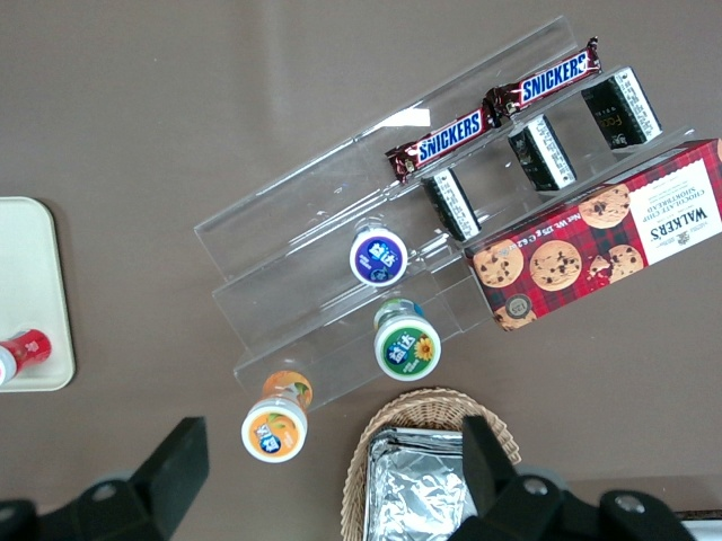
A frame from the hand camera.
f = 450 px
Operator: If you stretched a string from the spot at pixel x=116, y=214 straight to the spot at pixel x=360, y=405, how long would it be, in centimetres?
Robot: ~40.4 centimeters
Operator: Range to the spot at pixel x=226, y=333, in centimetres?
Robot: ~60.1 centimeters
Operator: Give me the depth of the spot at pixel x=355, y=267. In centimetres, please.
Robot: ~39.6 centimeters
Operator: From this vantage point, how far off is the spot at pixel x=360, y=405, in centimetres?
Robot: ~62.0 centimeters
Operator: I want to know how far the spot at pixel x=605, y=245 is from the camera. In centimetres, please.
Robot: ~38.6 centimeters
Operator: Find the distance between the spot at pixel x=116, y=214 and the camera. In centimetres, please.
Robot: ~56.7 centimeters
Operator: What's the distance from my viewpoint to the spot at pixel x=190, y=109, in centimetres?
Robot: ~54.8 centimeters
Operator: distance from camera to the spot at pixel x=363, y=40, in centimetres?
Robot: ~53.7 centimeters
